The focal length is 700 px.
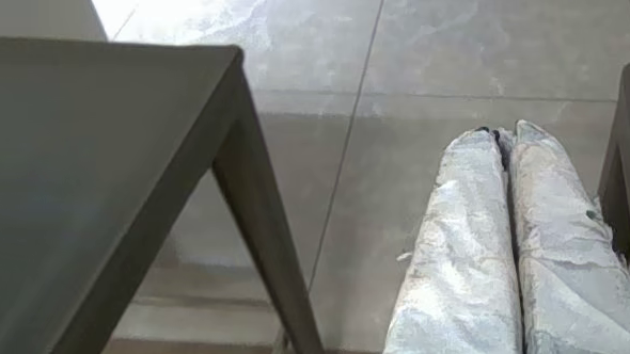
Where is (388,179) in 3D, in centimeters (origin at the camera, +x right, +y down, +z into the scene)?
(13.6, 0.4, 125.3)

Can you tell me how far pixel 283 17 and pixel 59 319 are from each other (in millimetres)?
1357

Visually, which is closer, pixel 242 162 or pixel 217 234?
pixel 242 162

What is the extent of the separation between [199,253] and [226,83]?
0.661 m

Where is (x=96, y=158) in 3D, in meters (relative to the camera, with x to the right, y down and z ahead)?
(-0.142, -0.012, 0.495)

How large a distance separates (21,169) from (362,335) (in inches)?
25.09

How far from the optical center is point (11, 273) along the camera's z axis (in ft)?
1.416

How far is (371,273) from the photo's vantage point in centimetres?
110.4

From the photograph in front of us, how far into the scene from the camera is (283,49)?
1.585 metres

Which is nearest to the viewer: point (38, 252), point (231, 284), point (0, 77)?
point (38, 252)

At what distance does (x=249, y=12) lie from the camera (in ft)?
5.643

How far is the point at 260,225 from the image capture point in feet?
2.230

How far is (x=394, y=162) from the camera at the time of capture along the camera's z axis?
1.278m

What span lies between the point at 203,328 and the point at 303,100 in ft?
1.817

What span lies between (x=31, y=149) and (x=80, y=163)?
0.042 metres

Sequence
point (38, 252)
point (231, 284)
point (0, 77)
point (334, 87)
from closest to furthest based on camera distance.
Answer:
point (38, 252)
point (0, 77)
point (231, 284)
point (334, 87)

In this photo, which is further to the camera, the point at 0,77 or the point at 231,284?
the point at 231,284

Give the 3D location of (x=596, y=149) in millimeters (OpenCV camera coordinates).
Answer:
(527, -52, 1233)

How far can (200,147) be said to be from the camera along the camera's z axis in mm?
522

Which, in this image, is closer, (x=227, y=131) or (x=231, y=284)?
(x=227, y=131)

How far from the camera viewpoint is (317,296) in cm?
109.1

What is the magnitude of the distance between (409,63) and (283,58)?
0.279 metres

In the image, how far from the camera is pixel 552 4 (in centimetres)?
159.3
